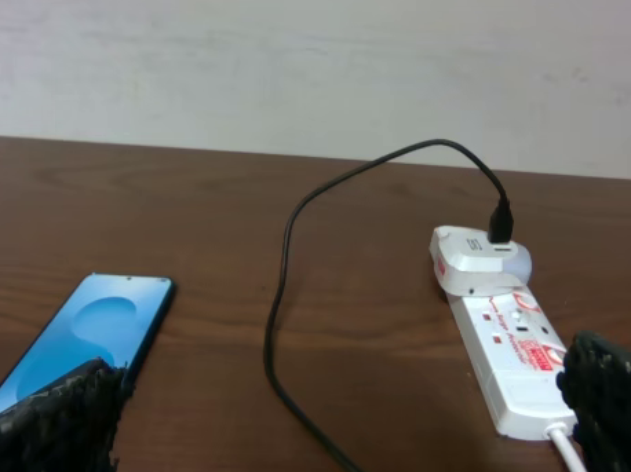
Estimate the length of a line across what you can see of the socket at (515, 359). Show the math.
Real size ≈ 6.3 cm
Edges: (477, 374), (561, 343)
Size in the image = √((561 − 477)² + (374 − 343)²) = 90 px
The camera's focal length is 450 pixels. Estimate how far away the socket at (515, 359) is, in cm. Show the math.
Depth = focal length × real size ÷ size in the image = 450 × 6.3 ÷ 90 = 31.5 cm
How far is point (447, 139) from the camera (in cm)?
57.0
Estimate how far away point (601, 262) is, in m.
0.437
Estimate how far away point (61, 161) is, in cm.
53.0
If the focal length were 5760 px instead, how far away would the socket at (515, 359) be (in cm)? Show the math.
Depth = focal length × real size ÷ size in the image = 5760 × 6.3 ÷ 90 = 403.2 cm
